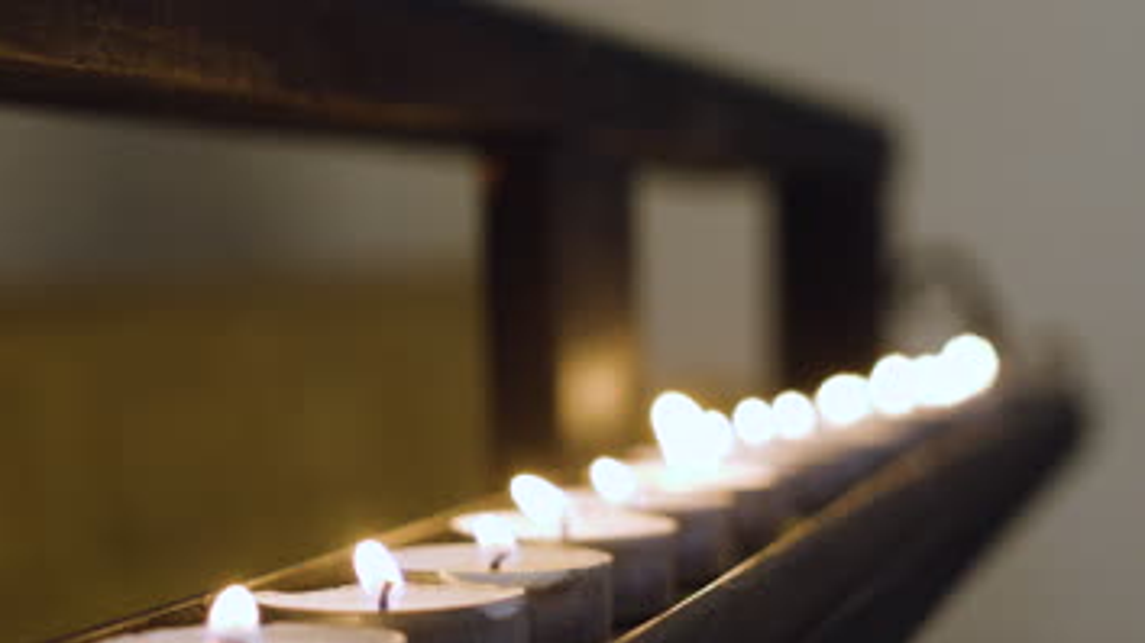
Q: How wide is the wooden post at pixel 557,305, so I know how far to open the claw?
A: In reality, the wooden post at pixel 557,305 is 31 millimetres wide.
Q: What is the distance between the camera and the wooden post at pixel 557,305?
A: The wooden post at pixel 557,305 has a depth from the camera of 568 millimetres.
